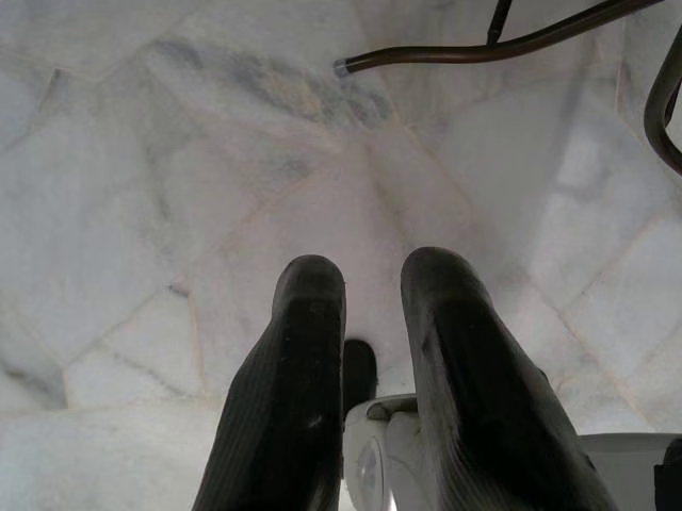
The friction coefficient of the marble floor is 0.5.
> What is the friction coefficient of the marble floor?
The marble floor's friction coefficient is 0.5.
> What's the length of the vector from the white marble floor at (x=160, y=214) to the surface at (x=504, y=71)?
22.7 in.
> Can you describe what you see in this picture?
Two dark gripper fingers point down over a pale, grey-veined marble floor, with brown curved metal tubing at the top right and a white object partly visible at the bottom.
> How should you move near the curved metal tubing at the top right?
Slowly, avoiding bumping or snagging it.
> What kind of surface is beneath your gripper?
It is a pale marble floor made of irregularly shaped pieces with grey veining.
> i need the depth for the white marble floor at (x=160, y=214)
25.3 in.
